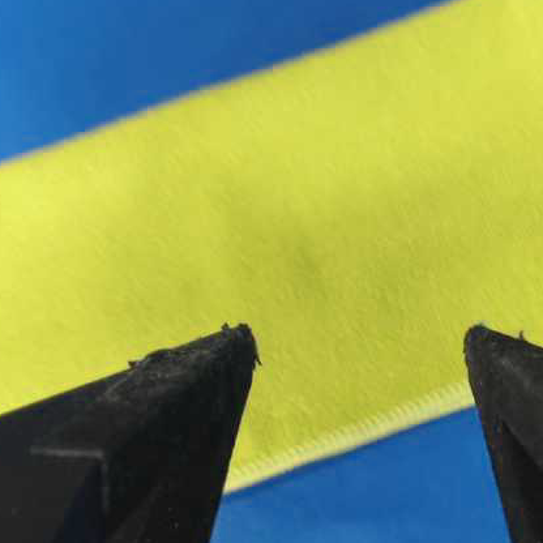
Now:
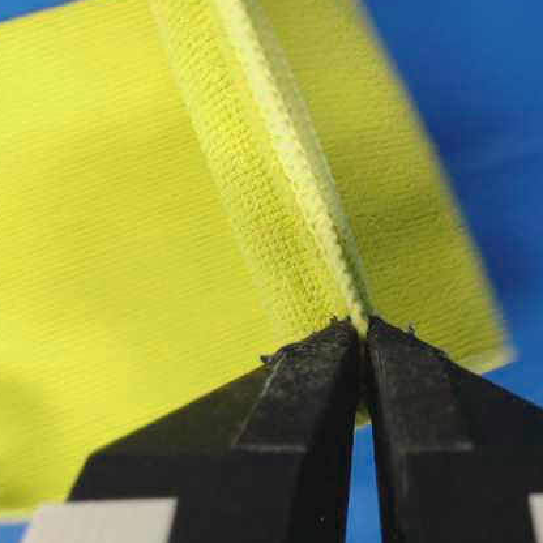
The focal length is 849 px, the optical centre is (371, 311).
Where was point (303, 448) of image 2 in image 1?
on the gripper
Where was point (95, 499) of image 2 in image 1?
on the gripper
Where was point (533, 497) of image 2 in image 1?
on the gripper
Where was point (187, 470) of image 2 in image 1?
on the gripper
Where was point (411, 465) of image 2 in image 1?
on the gripper
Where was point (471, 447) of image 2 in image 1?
on the gripper
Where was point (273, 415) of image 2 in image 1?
on the gripper
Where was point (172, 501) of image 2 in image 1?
on the gripper
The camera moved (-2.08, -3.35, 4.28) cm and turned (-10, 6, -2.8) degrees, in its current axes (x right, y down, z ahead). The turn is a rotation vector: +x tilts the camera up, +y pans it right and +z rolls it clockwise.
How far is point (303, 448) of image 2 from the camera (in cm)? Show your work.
In image 1: it moves with the camera, so can't triangulate
Depth ≈ 9.0 cm
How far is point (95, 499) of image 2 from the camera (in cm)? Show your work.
In image 1: it moves with the camera, so can't triangulate
Depth ≈ 7.8 cm
